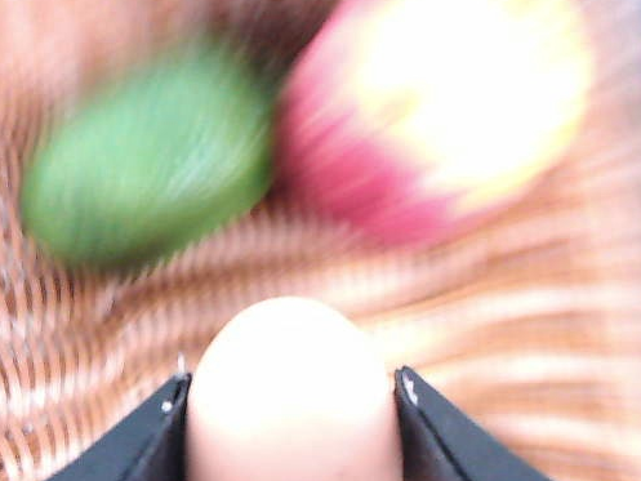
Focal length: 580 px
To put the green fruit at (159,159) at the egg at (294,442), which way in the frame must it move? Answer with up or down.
down
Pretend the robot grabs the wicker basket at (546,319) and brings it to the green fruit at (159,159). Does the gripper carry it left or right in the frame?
left
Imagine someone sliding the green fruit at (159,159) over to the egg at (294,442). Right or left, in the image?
right
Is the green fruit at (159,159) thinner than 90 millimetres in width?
yes
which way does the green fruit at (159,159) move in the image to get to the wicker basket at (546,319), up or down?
down
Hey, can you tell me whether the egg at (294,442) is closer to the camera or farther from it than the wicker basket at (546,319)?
closer
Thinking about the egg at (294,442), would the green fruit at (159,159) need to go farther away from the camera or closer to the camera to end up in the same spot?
closer
